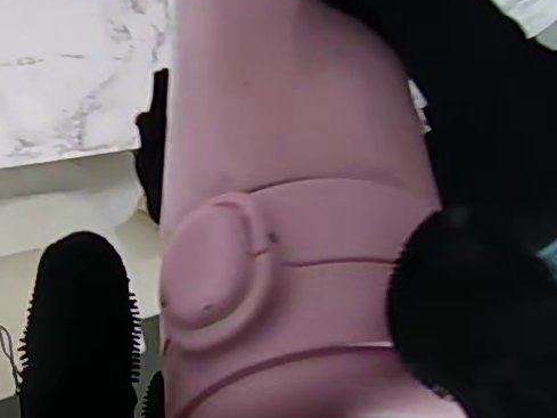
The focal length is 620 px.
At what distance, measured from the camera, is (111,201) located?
72.6 cm

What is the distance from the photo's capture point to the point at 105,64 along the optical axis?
0.423 meters

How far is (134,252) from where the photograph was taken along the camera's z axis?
0.735 m

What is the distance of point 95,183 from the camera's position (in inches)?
28.09

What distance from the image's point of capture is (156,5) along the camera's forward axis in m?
0.389

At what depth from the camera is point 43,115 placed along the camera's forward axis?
0.443 m

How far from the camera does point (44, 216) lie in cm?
65.7

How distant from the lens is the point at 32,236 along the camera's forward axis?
64.0 cm
